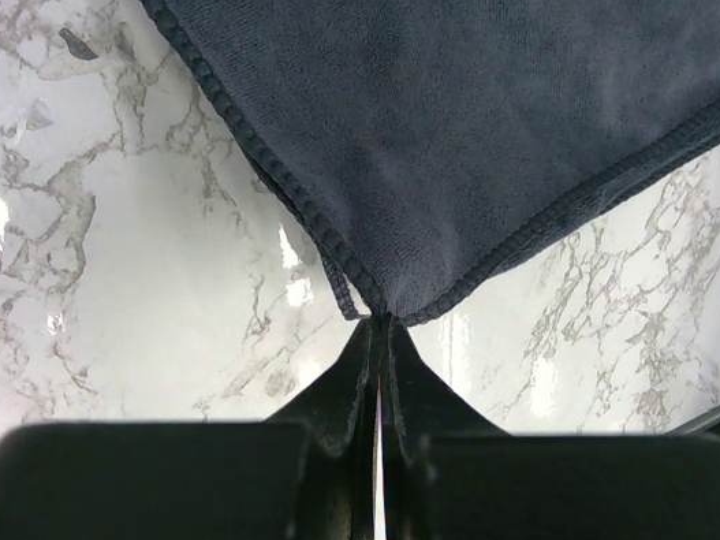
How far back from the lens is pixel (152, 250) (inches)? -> Roughly 6.9 inches from the viewpoint.
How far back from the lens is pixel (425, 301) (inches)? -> Roughly 8.3 inches from the viewpoint.
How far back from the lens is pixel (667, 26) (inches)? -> Roughly 8.3 inches from the viewpoint.
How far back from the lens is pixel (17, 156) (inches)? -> Roughly 5.9 inches from the viewpoint.
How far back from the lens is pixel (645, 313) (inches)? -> Roughly 12.3 inches from the viewpoint.
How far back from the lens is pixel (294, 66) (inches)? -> Roughly 6.6 inches from the viewpoint.
